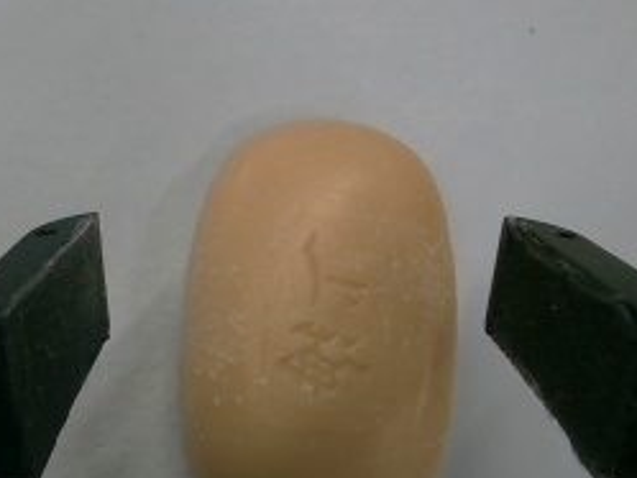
How much farther from the camera is the surface at column 251, row 14 than the surface at column 55, row 269? (Unit: cm) Format: JSON
Answer:
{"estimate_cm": 7.6}
How much farther from the camera is the surface at column 581, row 177 than the surface at column 561, row 331? (Unit: cm) Format: JSON
Answer:
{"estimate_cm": 7.1}
How much farther from the camera is the surface at column 208, row 52 than the peach-coloured oval soap bar seen at column 323, row 341? (Unit: cm) Format: JSON
Answer:
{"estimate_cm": 6.8}
Roughly how far is the peach-coloured oval soap bar seen at column 323, row 341 from the surface at column 251, row 14 in the actual scene? (Unit: cm) Format: JSON
Answer:
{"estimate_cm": 10.9}
Say the depth of the surface at column 136, row 236. (Unit: cm) Format: JSON
Answer:
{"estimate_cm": 13.7}
